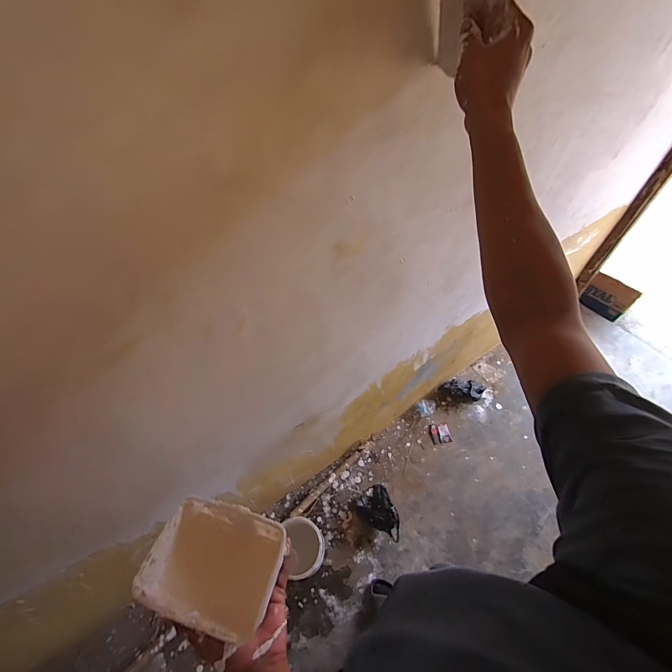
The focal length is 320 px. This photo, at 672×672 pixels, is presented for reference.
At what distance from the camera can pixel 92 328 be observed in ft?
1.447

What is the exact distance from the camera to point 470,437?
150.0 cm

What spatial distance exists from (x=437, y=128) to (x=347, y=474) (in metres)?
1.322

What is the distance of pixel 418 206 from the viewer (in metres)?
0.637

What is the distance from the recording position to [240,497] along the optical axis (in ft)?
3.580

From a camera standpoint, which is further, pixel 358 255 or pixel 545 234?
pixel 358 255

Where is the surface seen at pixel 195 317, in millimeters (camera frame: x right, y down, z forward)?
(-221, -29, 507)

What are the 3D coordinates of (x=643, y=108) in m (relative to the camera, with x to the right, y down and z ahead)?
(0.826, -0.613, 0.869)

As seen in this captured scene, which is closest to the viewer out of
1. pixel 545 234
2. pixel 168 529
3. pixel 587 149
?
pixel 545 234

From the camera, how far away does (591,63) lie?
24.92 inches

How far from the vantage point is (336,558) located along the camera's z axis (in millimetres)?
1252

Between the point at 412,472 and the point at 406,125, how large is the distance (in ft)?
4.448

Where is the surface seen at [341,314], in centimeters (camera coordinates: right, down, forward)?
(1.3, -4.9, 72.9)

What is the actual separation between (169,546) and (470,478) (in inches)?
50.47

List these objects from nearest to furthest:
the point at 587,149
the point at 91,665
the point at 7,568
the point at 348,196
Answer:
the point at 348,196 < the point at 7,568 < the point at 587,149 < the point at 91,665

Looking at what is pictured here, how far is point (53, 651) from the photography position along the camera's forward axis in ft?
3.581

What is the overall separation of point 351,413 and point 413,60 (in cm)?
98.5

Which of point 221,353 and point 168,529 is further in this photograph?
point 221,353

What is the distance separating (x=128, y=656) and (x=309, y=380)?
1.148 meters

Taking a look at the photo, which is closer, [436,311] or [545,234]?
[545,234]

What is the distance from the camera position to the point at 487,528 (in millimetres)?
1275

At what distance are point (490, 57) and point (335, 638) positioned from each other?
5.068 feet

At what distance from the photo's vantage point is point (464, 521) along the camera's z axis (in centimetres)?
131.4
